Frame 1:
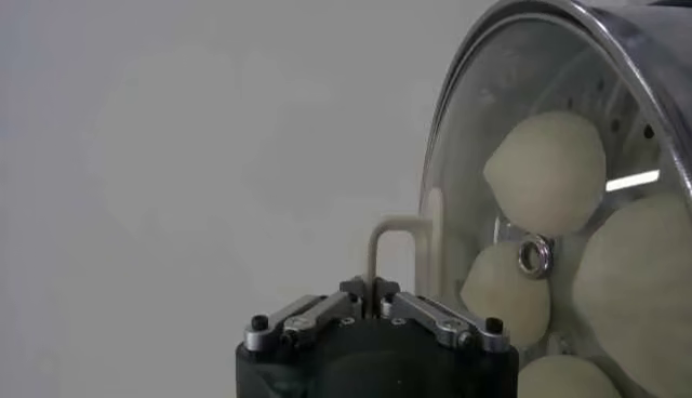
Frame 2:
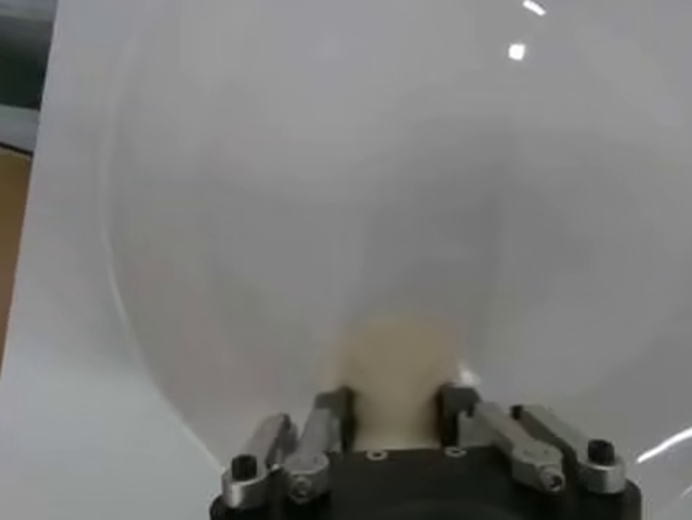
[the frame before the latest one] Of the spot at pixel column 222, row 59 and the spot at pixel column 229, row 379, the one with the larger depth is the spot at pixel column 222, row 59.
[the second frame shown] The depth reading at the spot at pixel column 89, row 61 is 0.254 m.
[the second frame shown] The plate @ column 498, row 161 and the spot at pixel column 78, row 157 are 0.192 m apart.
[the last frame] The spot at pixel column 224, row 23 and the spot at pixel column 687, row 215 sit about 0.227 m from each other.
